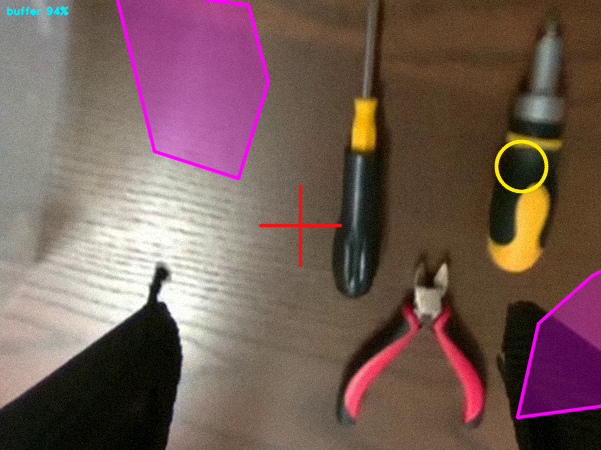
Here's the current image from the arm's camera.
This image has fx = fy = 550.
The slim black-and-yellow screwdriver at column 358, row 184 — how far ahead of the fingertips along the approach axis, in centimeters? 15cm.
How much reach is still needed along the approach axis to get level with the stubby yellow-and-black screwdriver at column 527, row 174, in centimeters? 15cm.
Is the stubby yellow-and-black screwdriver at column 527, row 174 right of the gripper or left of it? Right.
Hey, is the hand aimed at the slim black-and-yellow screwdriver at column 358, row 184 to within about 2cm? No.
